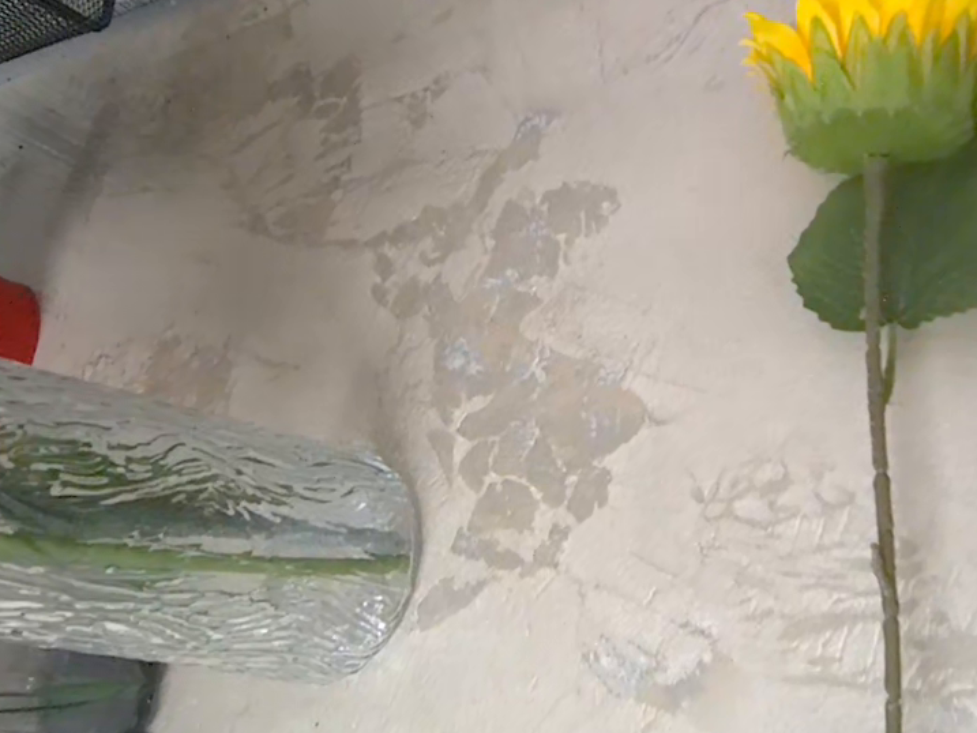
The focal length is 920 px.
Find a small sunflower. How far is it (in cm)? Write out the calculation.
Position in the image: (871, 63)
Endpoints: (765, 77), (974, 68)
Size in pixels = sqrt((974 - 765)^2 + (77 - 68)^2) = 209 px
Real size: about 6.0 cm
Distance from the camera = focal length * real size / size in pixels = 920 * 6.0 / 209 = 26.4 cm
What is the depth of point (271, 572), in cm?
30.6
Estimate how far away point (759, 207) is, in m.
0.335
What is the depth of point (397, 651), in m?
0.348
